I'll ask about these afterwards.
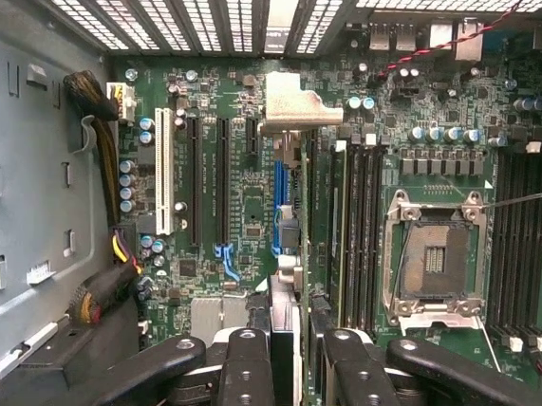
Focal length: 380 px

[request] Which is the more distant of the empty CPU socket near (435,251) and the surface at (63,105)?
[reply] the empty CPU socket near (435,251)
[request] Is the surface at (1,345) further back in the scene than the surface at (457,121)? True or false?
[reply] false
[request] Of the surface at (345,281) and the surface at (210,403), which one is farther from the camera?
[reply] the surface at (345,281)
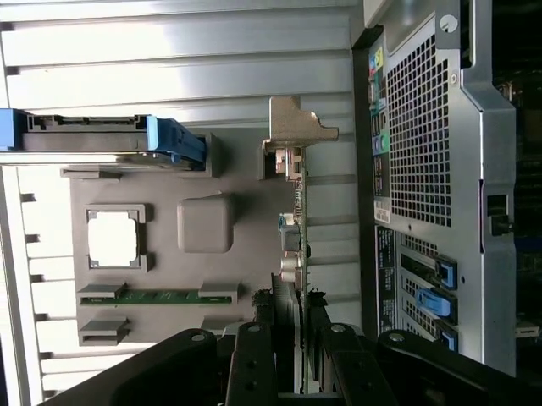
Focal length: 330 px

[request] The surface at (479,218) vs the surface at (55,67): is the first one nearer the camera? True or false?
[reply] true
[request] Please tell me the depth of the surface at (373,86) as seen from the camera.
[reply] 28.7 centimetres
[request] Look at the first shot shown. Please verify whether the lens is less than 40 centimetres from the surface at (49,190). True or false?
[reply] true
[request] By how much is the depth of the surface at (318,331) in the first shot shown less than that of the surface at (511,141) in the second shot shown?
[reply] 3.6 centimetres
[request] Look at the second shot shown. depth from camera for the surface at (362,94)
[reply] 30.0 centimetres
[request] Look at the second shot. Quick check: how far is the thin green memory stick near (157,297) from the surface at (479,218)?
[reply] 26.3 centimetres
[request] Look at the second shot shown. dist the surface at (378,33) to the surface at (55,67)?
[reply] 29.5 centimetres
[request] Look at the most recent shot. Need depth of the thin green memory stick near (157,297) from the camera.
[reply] 30.7 centimetres
